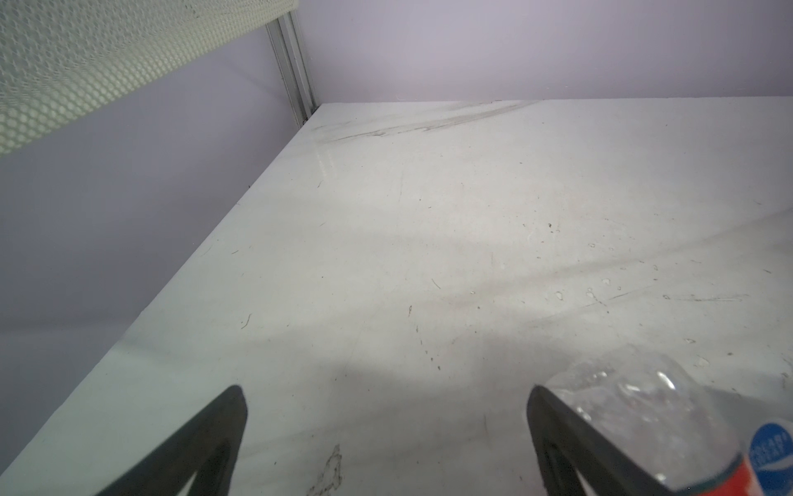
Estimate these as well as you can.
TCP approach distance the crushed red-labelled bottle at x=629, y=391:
3.2 centimeters
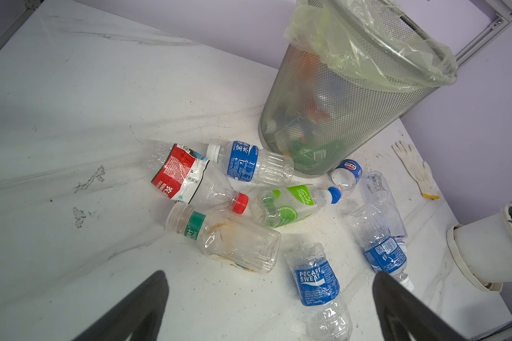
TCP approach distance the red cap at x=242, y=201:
21.8 centimeters
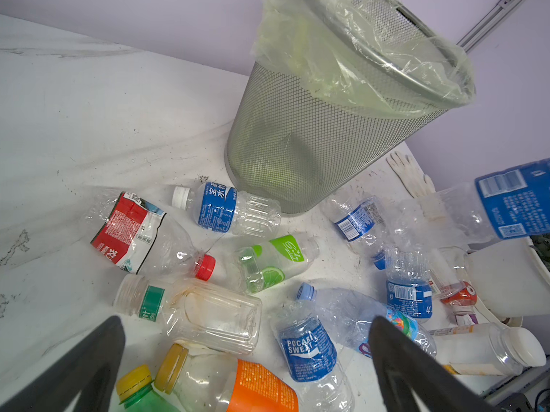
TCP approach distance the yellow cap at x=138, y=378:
7.4 centimeters
